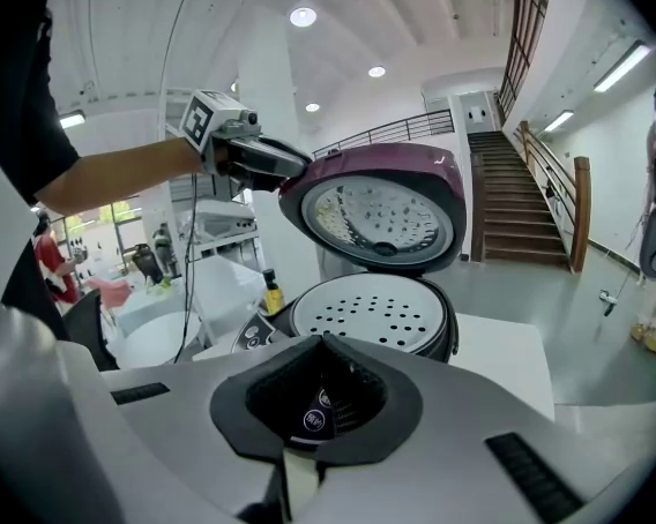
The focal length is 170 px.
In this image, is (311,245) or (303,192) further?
(311,245)

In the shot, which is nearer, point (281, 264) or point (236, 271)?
point (281, 264)

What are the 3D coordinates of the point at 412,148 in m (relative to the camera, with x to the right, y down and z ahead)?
(0.083, -0.108, 0.139)

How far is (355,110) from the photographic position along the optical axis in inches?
213.63

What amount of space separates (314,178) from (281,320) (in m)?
0.215

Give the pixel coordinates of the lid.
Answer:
[378, 211]

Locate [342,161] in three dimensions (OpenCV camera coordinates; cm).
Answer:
(1.6, -10.9, 17.0)

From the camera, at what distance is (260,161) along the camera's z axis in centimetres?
18.6

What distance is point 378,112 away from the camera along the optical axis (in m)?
5.094

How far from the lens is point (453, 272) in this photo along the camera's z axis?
1763mm

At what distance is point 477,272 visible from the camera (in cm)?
163.1

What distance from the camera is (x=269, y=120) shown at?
0.721 m

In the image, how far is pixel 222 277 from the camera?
4.827 feet

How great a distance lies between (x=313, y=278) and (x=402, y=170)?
38.32 inches

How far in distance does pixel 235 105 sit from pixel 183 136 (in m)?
0.092

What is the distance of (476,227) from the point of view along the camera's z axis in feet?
5.612

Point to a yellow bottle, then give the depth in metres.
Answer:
[274, 294], 0.468 metres

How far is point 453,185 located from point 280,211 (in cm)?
83.7

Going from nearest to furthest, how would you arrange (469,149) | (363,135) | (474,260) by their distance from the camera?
1. (469,149)
2. (474,260)
3. (363,135)
